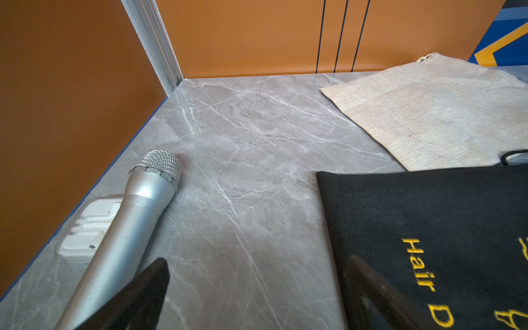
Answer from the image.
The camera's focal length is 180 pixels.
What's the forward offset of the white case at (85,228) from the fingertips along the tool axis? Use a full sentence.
The fingertips would draw level with the white case at (85,228) after a forward move of 2.9 in.
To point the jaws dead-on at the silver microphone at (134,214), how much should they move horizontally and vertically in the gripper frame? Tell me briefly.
Go 4.4 in to the left and 1.0 in down.
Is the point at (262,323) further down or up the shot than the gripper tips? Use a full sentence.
The point at (262,323) is further down in the shot.
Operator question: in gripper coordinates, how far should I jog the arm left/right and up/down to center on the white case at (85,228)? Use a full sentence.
Move the gripper 6.8 in to the left and 2.0 in down.
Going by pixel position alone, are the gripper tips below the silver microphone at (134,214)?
Yes.
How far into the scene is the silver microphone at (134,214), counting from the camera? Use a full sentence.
The estimated depth of the silver microphone at (134,214) from the camera is 6.5 in.
